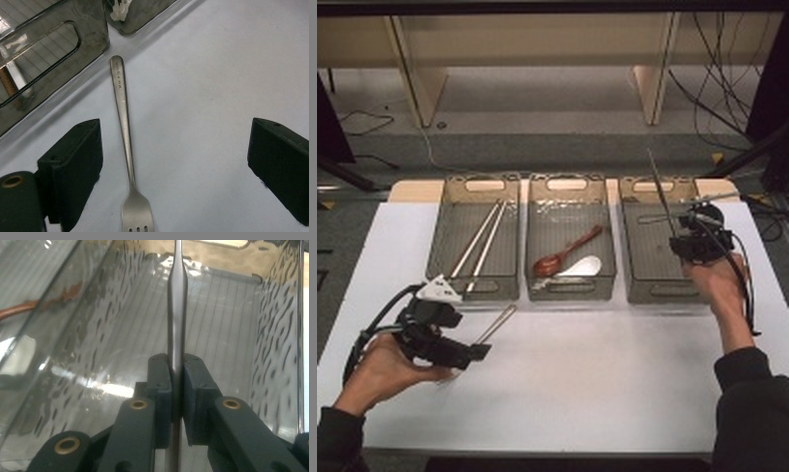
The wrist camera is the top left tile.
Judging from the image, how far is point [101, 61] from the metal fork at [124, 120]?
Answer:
about 6.6 centimeters
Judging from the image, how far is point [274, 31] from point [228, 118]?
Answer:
about 13.2 centimeters
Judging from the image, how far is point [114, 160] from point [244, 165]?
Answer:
about 11.5 centimeters
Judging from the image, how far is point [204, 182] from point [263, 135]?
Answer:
about 10.2 centimeters
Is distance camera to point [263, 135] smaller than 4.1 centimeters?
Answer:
no
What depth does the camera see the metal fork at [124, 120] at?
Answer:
about 18.9 centimeters
